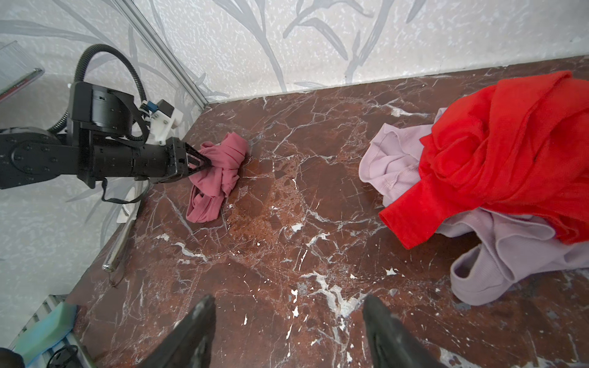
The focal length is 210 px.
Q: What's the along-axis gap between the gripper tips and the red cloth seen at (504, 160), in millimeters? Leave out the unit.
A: 130
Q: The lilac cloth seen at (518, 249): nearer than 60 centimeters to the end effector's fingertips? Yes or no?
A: Yes.
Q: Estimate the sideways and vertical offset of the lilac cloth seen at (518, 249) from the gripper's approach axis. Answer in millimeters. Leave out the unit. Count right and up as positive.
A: (234, -59)
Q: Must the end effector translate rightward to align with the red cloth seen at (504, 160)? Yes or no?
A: Yes.
